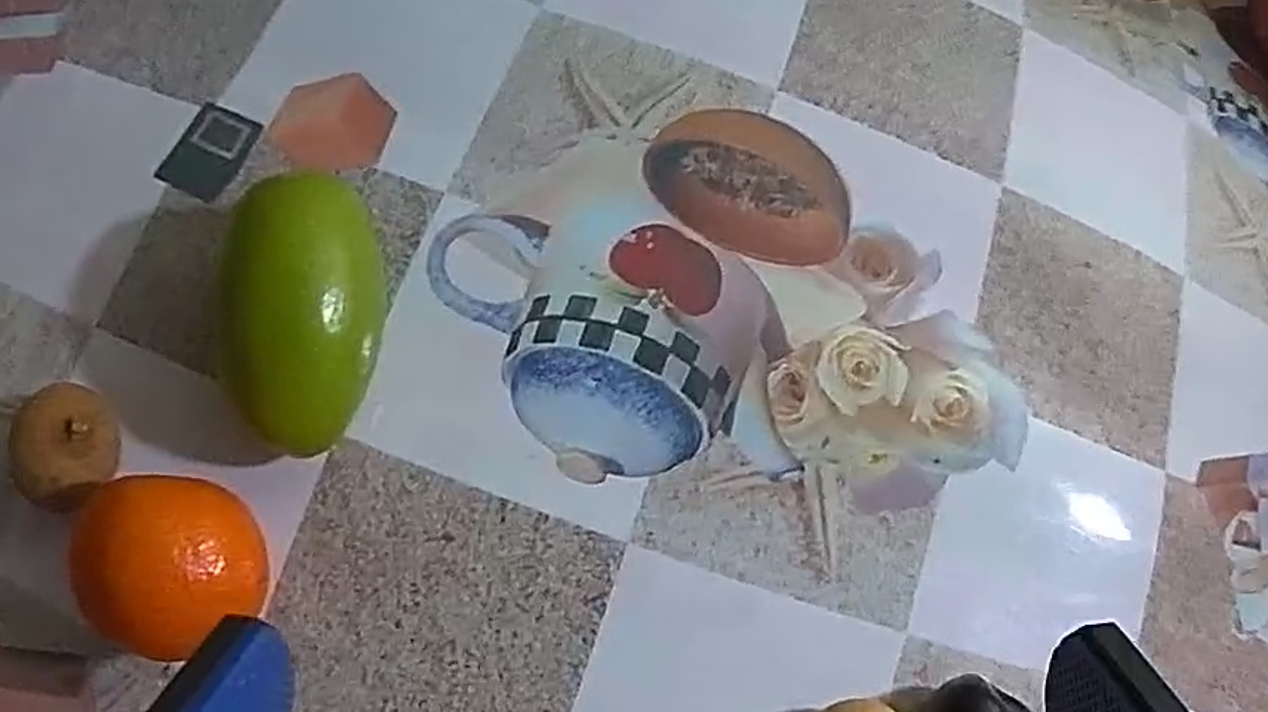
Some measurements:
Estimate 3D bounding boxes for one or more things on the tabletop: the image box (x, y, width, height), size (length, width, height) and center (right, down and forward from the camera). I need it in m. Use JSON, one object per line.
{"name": "green mango", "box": [216, 172, 172, 284], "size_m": [0.050, 0.031, 0.032], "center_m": [-0.064, -0.006, 0.174]}

